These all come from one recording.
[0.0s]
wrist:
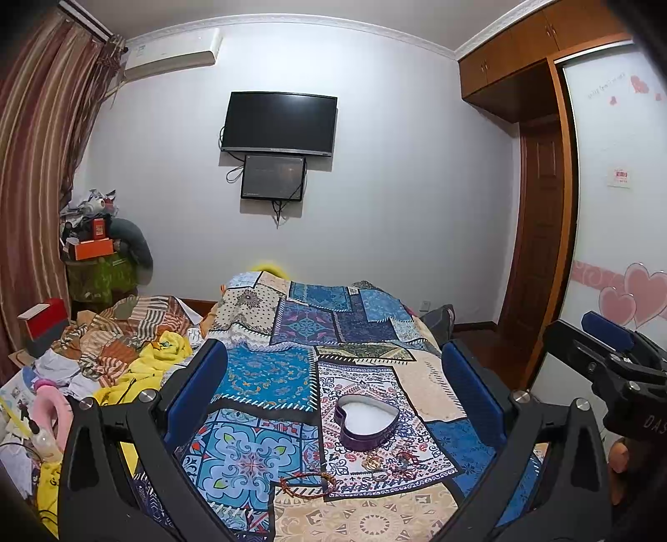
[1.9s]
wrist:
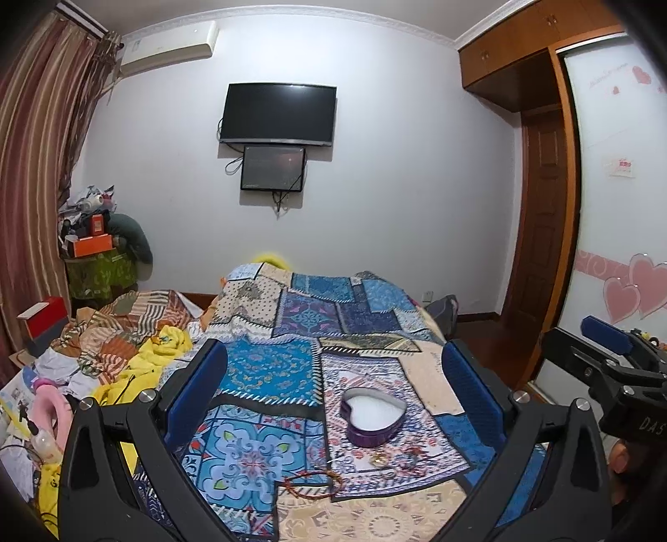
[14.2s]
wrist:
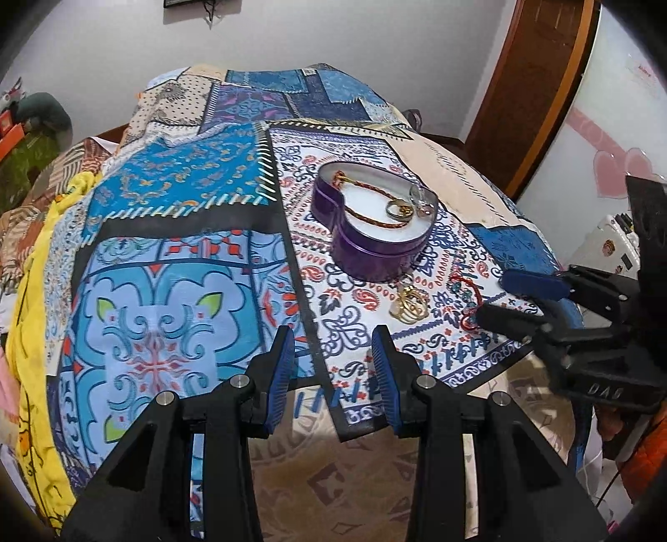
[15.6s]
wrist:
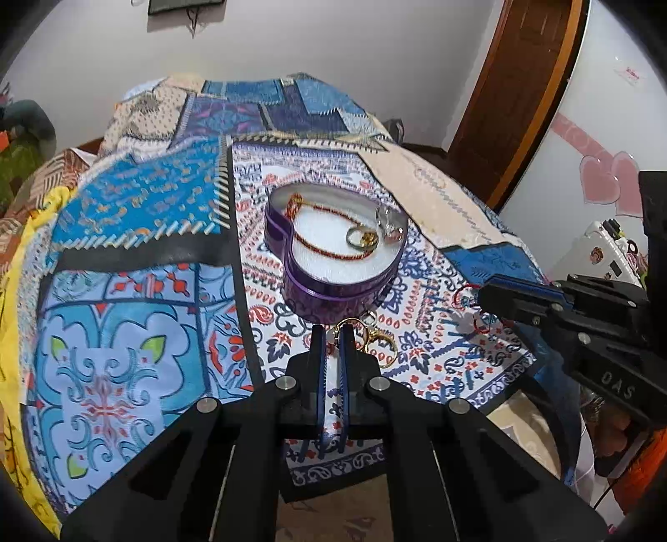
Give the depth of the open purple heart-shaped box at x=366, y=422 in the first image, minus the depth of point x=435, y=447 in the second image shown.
0.2 feet

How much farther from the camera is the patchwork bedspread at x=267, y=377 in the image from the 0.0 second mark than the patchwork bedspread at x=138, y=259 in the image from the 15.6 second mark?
1.0 feet

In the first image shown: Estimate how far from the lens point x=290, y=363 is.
1.7 feet

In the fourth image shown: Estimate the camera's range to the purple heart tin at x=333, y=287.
0.4 feet

